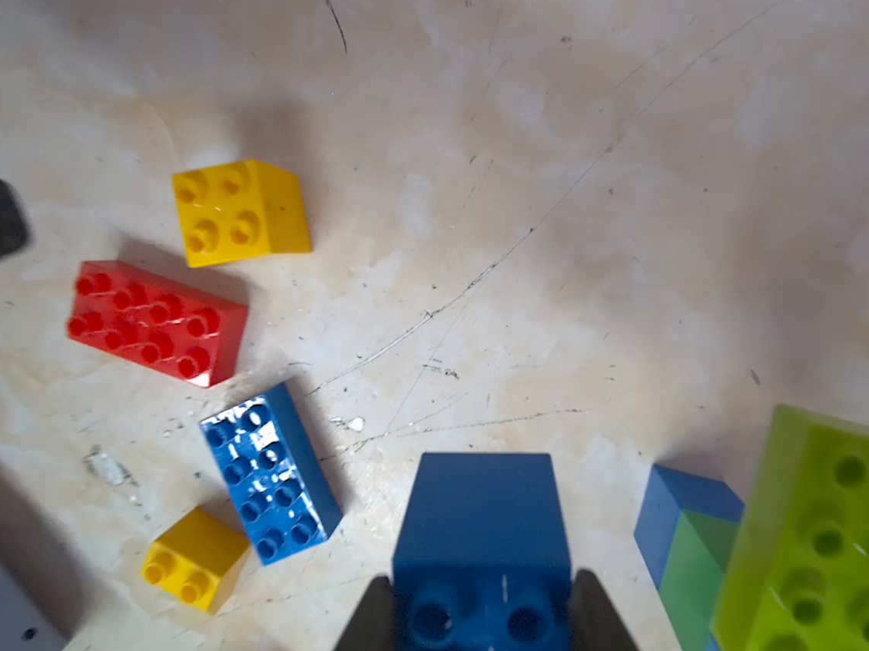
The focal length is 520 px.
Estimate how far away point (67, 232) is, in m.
0.228
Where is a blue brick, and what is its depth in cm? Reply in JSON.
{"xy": [483, 585], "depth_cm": 9.0}
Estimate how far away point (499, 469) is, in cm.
12.1
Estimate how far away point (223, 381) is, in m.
0.230
